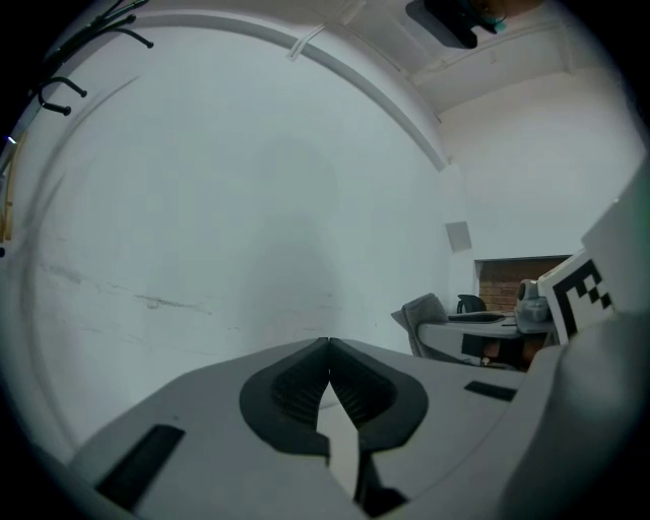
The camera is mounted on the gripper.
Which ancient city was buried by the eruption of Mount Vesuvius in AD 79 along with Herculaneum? Pompeii was buried along with Herculaneum.
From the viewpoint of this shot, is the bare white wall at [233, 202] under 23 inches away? Yes.
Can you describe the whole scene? A wide, round-edged view looks out over a pale gripper body with dark jaws, facing a mostly empty white wall with some scuff marks. Black hooks stick out at the upper left, and a black-and-white patterned marker is on the right. Beyond the marker's side of the view are a desk area with various items and a patch of brown brick.
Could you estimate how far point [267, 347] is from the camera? Around 11.8 inches.
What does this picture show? It is a fisheye view past a dark gripper toward a large, scuffed white wall, with a cluttered desk area off to the right.
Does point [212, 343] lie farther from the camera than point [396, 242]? No.
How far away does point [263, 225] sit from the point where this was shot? Around 12.5 inches.
